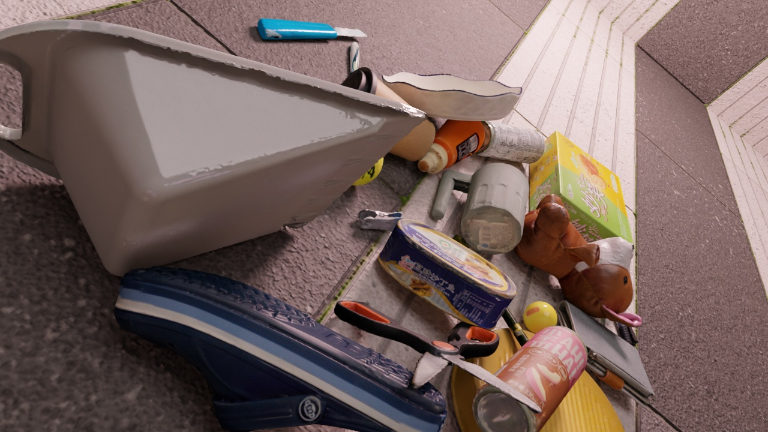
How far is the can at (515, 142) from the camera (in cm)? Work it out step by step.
Opposite edges: (489, 139), (544, 150)
Real size parallel to the image plane ~ 9.3 cm
Apparent size = sqrt((544 - 489)**2 + (150 - 139)**2) = 56 px
Focal length ~ 550 px
Distance = focal length * real size / apparent size = 550 * 9.3 / 56 = 91.3 cm
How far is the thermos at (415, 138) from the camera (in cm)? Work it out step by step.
Opposite edges: (344, 80), (427, 151)
Real size parallel to the image plane ~ 14.3 cm
Apparent size = sqrt((427 - 344)**2 + (151 - 80)**2) = 109 px
Distance = focal length * real size / apparent size = 550 * 14.3 / 109 = 72.2 cm
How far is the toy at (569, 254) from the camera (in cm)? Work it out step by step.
Opposite edges: (519, 242), (642, 323)
Real size parallel to the image plane ~ 20.2 cm
Apparent size = sqrt((642 - 519)**2 + (323 - 242)**2) = 147 px
Distance = focal length * real size / apparent size = 550 * 20.2 / 147 = 75.6 cm
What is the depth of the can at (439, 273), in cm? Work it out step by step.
Opposite edges: (388, 237), (505, 309)
Real size parallel to the image plane ~ 14.8 cm
Apparent size = sqrt((505 - 388)**2 + (309 - 237)**2) = 137 px
Distance = focal length * real size / apparent size = 550 * 14.8 / 137 = 59.4 cm
